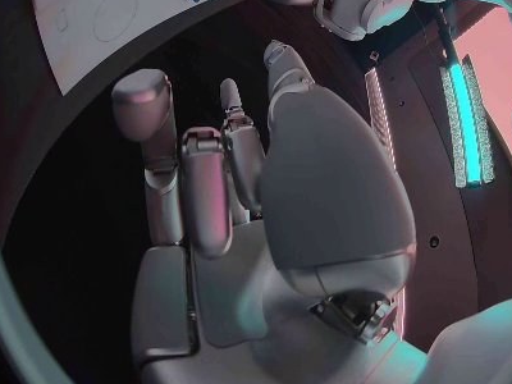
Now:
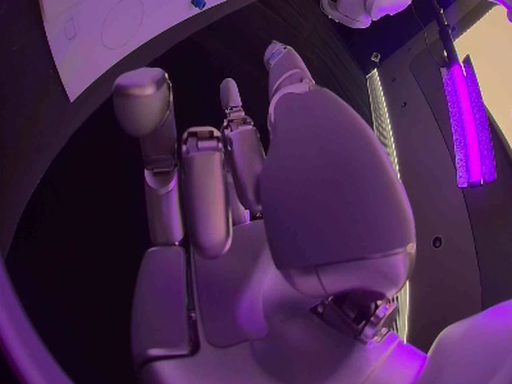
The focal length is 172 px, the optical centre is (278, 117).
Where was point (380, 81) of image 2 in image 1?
[379, 80]
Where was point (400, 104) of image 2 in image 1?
[398, 103]
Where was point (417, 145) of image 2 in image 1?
[415, 144]
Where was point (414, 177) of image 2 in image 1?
[411, 176]
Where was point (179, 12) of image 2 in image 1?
[174, 4]
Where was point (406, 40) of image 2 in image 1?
[405, 39]
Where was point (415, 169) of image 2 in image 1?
[412, 169]
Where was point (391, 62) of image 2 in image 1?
[389, 61]
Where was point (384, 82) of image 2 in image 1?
[383, 81]
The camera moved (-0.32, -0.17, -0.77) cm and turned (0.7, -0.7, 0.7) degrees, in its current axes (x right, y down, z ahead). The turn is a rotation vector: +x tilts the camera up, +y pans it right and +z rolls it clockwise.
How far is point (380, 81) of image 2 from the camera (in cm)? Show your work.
Match in image 1: (379, 80)
Lens distortion: too large to triangulate
Depth ~ 215.5 cm
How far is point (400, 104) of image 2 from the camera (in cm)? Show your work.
Match in image 1: (398, 103)
Lens distortion: too large to triangulate
Depth ~ 162.5 cm
